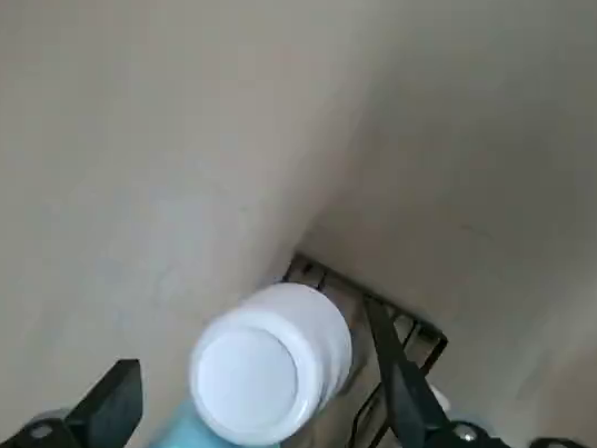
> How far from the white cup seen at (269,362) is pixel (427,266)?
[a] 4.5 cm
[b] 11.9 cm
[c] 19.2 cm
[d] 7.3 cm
c
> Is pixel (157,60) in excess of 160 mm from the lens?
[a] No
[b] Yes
b
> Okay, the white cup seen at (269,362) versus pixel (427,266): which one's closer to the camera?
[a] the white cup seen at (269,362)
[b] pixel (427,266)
a
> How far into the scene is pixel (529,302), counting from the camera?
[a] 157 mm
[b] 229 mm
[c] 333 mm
c
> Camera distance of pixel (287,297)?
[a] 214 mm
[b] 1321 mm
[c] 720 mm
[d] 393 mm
a
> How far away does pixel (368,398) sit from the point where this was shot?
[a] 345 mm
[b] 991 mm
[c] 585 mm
a
